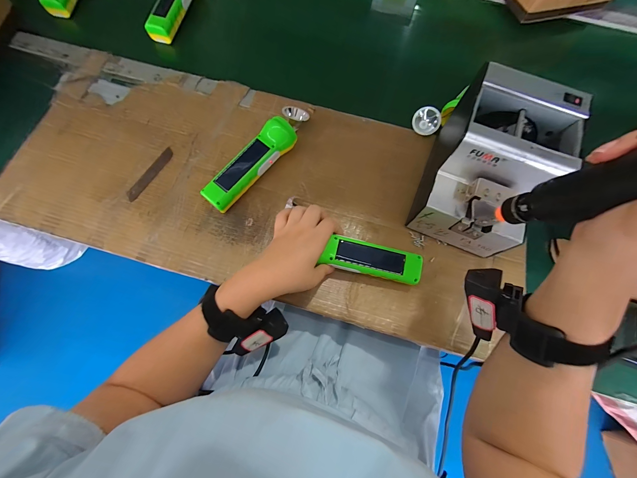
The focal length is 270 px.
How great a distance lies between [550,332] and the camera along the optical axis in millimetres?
207

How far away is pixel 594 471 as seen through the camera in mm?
966

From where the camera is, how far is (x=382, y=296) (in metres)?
0.378

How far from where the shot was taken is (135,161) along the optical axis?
1.404ft

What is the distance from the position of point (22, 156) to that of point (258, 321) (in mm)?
466

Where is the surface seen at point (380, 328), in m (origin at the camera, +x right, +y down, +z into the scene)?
(0.084, 0.120, 0.364)

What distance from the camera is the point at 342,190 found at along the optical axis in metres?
0.432

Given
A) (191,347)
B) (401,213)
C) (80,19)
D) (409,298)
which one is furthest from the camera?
(80,19)

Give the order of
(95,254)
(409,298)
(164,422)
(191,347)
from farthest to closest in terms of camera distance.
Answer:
1. (95,254)
2. (409,298)
3. (191,347)
4. (164,422)

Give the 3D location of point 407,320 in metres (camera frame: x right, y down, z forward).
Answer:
(0.122, 0.111, 0.369)

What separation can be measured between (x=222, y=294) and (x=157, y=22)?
1.716ft

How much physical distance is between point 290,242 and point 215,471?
0.206 metres

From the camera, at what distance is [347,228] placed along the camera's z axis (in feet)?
1.326

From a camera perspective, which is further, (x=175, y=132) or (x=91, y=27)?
(x=91, y=27)

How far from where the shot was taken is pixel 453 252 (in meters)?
0.398

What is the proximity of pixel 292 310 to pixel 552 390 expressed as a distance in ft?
1.083

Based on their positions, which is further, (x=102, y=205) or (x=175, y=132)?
(x=175, y=132)

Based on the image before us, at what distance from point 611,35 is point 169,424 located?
130.5 cm

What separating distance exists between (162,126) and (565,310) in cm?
56.1

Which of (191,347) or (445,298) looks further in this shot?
(445,298)

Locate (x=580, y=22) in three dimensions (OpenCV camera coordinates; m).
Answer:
(0.573, -0.473, 0.587)

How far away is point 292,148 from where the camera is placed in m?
0.430

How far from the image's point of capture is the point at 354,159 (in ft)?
1.470
